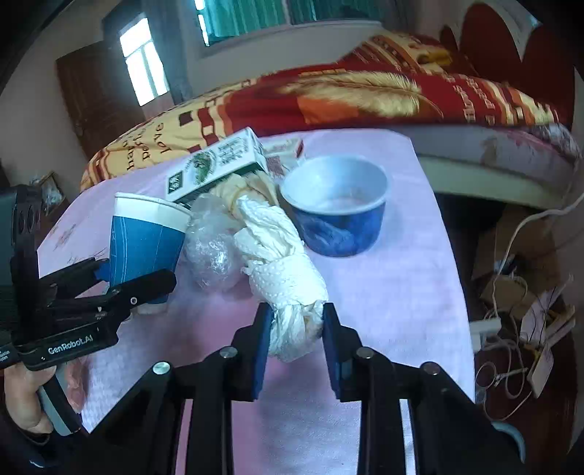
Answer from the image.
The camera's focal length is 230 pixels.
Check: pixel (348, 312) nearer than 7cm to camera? No.
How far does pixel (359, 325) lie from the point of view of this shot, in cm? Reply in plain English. Pixel (359, 325) has a depth from the camera of 13.0cm.
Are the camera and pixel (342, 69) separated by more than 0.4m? Yes.
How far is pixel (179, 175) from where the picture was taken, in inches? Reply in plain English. The depth of pixel (179, 175) is 9.4in.
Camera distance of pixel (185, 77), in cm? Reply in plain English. The estimated depth of pixel (185, 77) from the camera is 137.3cm.
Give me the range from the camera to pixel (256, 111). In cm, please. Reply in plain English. Relative to the camera, pixel (256, 111) sits at a depth of 39.8cm.
